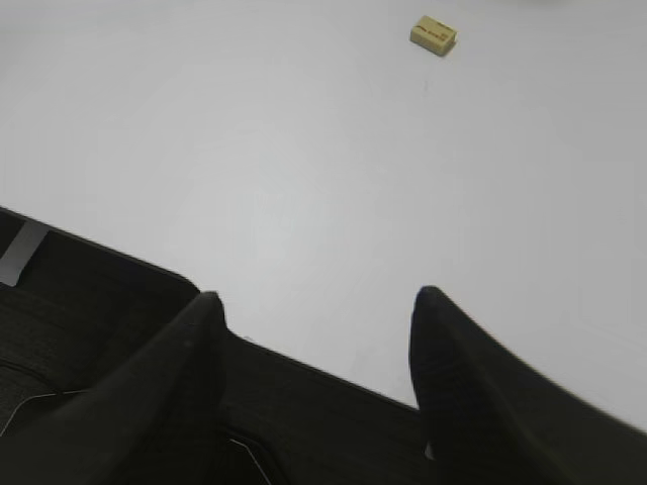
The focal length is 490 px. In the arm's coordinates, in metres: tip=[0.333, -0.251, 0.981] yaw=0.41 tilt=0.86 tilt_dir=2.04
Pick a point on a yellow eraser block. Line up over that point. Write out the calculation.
Yellow eraser block: pixel (430, 34)
Spot straight below the gripper: (344, 435)
Offset right in the picture ≈ 0.082 m
Offset up in the picture ≈ 0.273 m
Picture right, in the arm's axes = (cos(yaw), sin(yaw)) = (cos(0.41), sin(0.41)) = (0.917, 0.399)
Picture up, in the arm's axes = (-sin(yaw), cos(yaw)) = (-0.399, 0.917)
Move = offset right · picture right + offset up · picture up = 0.082 · (0.917, 0.399) + 0.273 · (-0.399, 0.917) = (-0.034, 0.283) m
Target = tip + move = (0.333, -0.251) + (-0.034, 0.283) = (0.299, 0.032) m
Length of the move = √((-0.034)² + 0.283²) = 0.285 m
Lined up already (within 0.02 m)? 0.285 ≥ 0.02, so no
